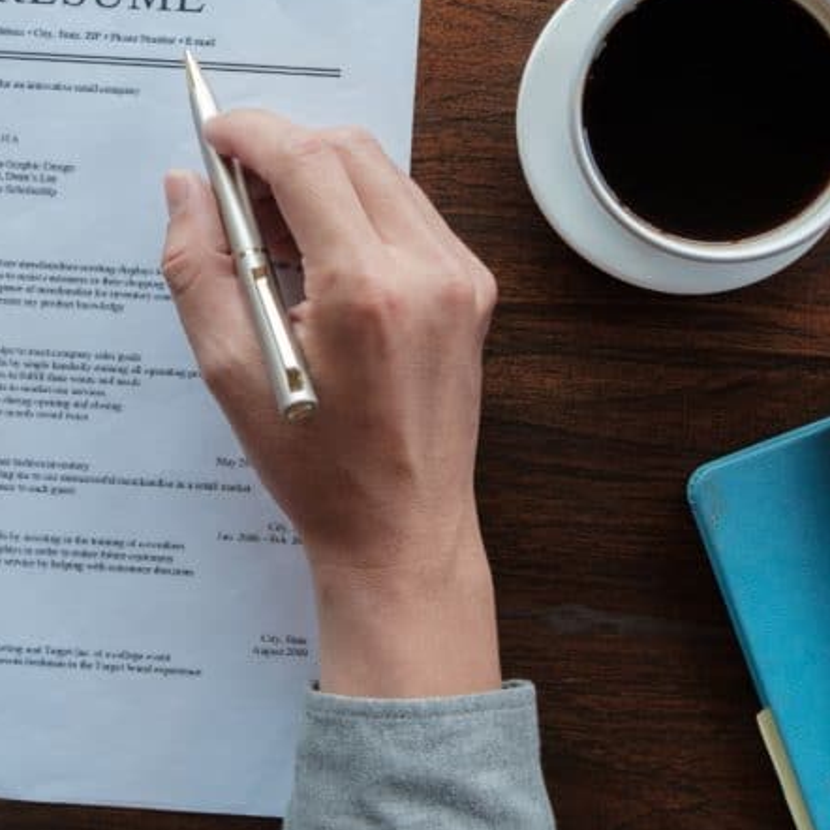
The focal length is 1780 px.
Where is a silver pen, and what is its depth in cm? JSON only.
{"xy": [254, 263], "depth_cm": 54.2}
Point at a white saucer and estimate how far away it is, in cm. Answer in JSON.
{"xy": [568, 164], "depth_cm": 56.2}
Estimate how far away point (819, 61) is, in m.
0.545
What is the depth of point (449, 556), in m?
0.557
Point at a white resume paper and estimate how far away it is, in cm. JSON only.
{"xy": [36, 338], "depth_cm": 61.4}
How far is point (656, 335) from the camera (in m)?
0.611
